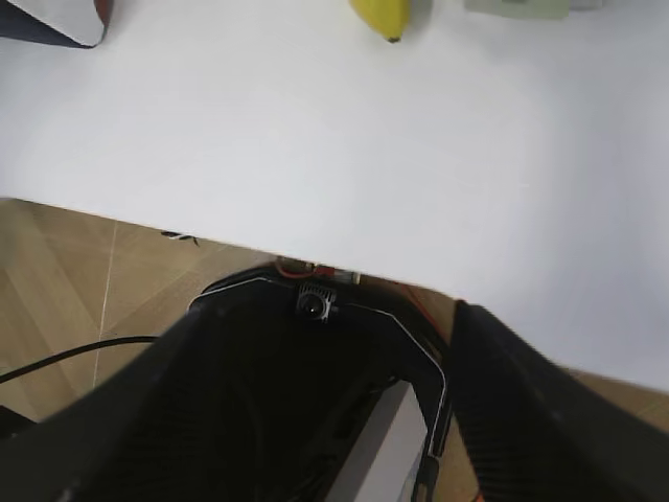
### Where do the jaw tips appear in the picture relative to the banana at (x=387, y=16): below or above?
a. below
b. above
a

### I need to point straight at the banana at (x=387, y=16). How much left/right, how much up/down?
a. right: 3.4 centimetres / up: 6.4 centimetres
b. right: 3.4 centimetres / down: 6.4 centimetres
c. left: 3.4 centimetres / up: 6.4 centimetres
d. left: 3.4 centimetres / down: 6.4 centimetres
a

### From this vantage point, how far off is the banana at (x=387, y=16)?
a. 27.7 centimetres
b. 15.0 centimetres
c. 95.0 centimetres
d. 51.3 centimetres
a

